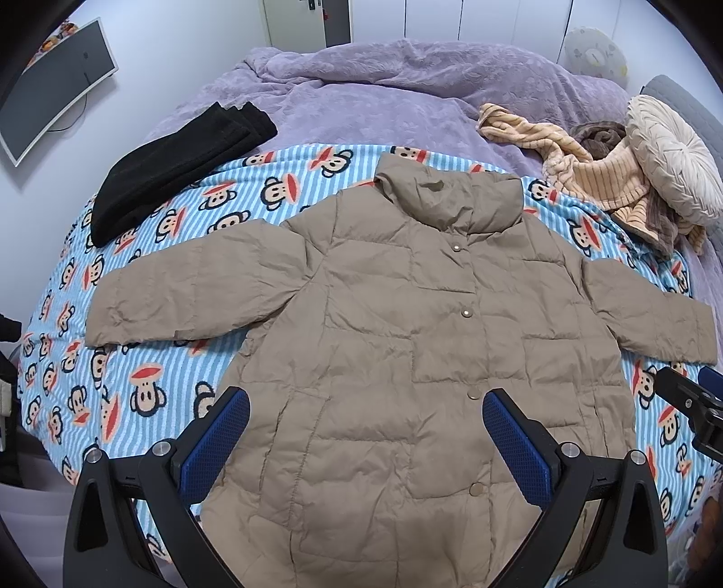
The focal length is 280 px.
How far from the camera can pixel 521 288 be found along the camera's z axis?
34.2cm

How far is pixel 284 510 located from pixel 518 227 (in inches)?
18.86

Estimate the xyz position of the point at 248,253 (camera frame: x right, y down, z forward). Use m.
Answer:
(-0.149, -0.071, 0.334)

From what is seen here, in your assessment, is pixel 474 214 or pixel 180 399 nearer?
pixel 180 399

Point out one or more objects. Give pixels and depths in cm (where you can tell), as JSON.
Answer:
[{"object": "folded black garment", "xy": [176, 167], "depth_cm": 41.5}, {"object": "peach striped fleece garment", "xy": [583, 180], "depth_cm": 43.8}, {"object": "round cream pleated cushion", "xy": [673, 149]}, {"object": "purple bedspread", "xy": [383, 99], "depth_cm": 58.7}, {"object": "dark curved monitor", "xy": [54, 86]}, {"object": "large tan quilted puffer jacket", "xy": [407, 343], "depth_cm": 30.5}]

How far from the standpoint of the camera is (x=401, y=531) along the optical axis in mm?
198

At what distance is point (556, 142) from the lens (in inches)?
17.31

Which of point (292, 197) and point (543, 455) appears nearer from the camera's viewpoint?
point (543, 455)

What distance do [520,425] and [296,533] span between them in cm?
24.5

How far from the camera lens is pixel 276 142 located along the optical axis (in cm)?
50.1

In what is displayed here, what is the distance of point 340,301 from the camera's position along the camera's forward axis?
326 millimetres

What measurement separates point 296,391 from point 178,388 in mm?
169

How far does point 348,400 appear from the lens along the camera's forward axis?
266 mm

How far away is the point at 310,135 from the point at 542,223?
1.591ft

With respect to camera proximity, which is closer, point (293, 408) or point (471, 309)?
point (293, 408)

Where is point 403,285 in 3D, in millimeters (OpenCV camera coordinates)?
(48, -29, 340)

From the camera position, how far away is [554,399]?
0.856ft

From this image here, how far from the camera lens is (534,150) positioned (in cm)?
51.1
